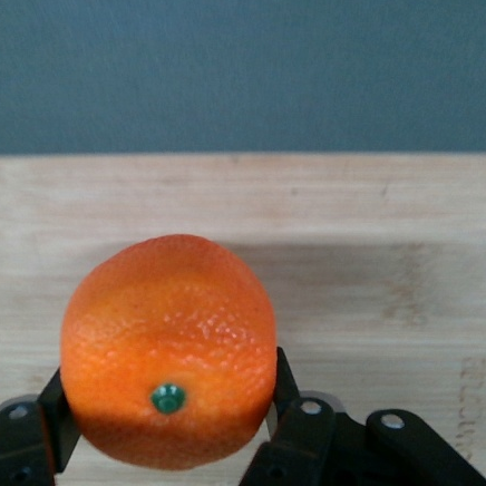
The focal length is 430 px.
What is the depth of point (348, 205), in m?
0.17
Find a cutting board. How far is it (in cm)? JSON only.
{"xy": [398, 263], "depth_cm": 17.6}
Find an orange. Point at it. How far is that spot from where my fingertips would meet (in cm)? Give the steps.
Where the fingertips would meet: at (178, 386), depth ~ 16.4 cm
Orange: at (168, 334), depth ~ 11.3 cm
Ahead = object depth - fingertip depth = 11.3 - 16.4 = -5.1 cm
Right of the fingertips ~ 0.1 cm
Down from the fingertips ~ -3.3 cm
Total distance = sqrt(ahead**2 + right**2 + down**2) = sqrt((-5.1)**2 + 0.1**2 + (-3.3)**2) = 6.1 cm
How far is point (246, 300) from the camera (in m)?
0.13
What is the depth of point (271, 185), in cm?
17.3
